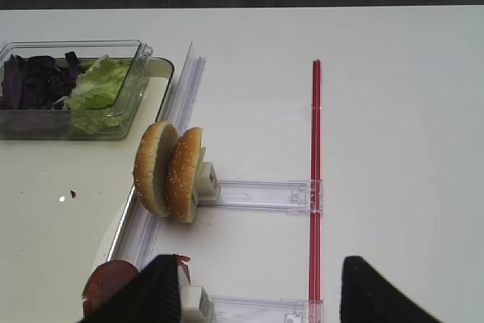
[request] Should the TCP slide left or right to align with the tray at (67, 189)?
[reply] left
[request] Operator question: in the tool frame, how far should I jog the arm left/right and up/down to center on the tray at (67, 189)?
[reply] 8.3 in to the left, then 4.1 in down
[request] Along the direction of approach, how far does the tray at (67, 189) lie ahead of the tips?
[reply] ~11.7 in
